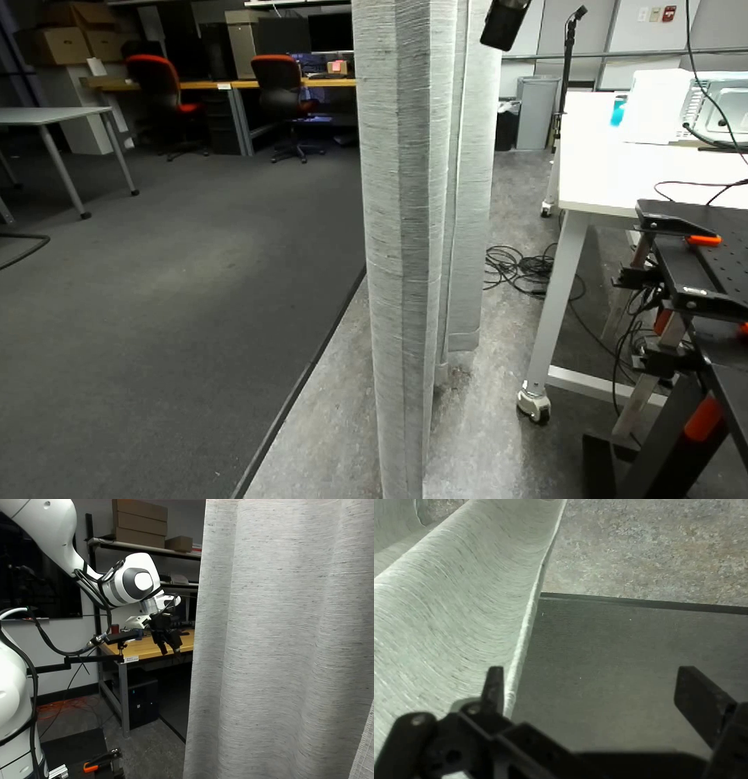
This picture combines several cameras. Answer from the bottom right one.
Say which is nearer to the lens: the surface at x=569, y=738 or the surface at x=639, y=648.
A) the surface at x=569, y=738
B) the surface at x=639, y=648
B) the surface at x=639, y=648
Say which is nearer to the lens: the surface at x=684, y=725 or the surface at x=653, y=554.
A) the surface at x=653, y=554
B) the surface at x=684, y=725
A) the surface at x=653, y=554
Say which is nearer to the lens: the surface at x=611, y=621 or the surface at x=630, y=721.
A) the surface at x=630, y=721
B) the surface at x=611, y=621
B) the surface at x=611, y=621
Estimate the distance between the camera and the surface at x=657, y=584.
A) 141 cm
B) 76 cm
A) 141 cm
